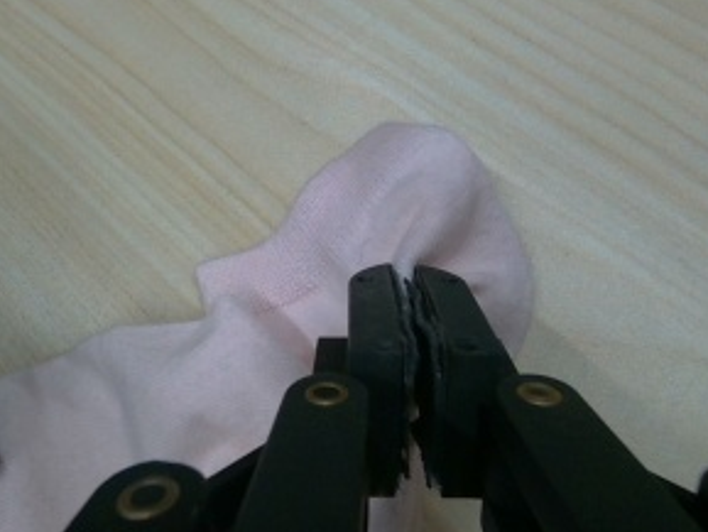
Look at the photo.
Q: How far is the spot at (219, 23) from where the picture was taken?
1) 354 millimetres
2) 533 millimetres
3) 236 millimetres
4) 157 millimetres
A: 4
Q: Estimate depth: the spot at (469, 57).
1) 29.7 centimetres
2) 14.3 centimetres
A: 2
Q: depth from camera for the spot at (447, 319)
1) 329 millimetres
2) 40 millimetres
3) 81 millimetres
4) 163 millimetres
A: 3
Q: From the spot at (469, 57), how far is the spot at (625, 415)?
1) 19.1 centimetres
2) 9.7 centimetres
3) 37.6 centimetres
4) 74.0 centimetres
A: 2
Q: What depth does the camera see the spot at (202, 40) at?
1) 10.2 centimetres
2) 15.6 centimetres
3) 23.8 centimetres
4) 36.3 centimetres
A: 2
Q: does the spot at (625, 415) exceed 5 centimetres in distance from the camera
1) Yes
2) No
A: 1
